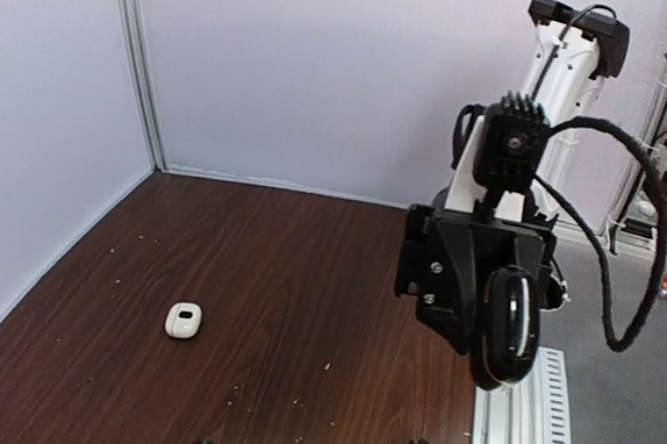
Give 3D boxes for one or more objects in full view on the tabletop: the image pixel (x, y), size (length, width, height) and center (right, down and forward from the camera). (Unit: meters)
small white case: [183, 321], [0.048, 0.044, 0.024], [-0.197, 0.132, 0.477] m

